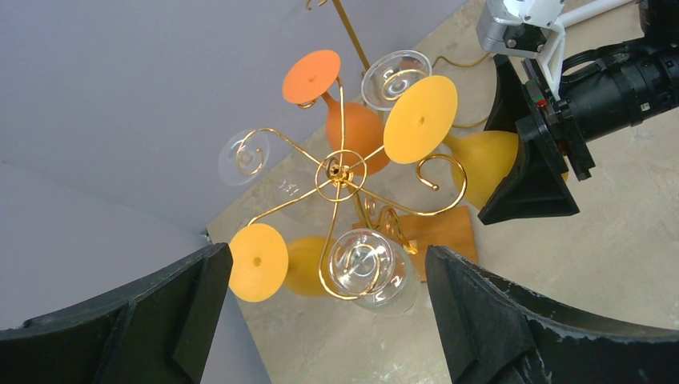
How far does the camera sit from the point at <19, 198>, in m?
0.50 metres
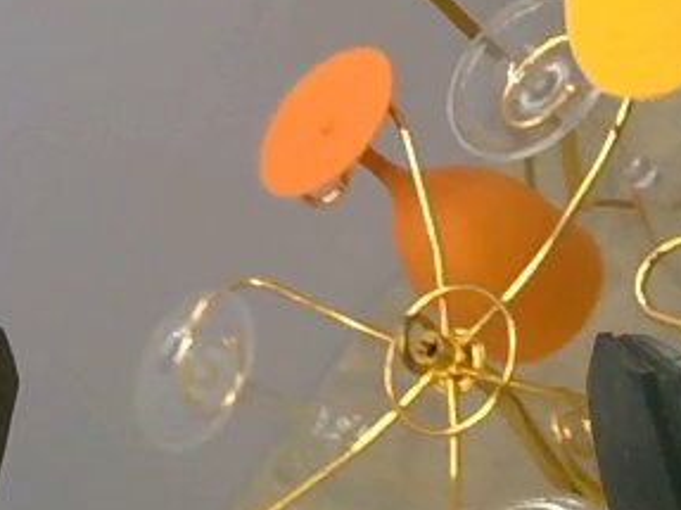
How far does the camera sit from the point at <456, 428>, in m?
0.36 metres
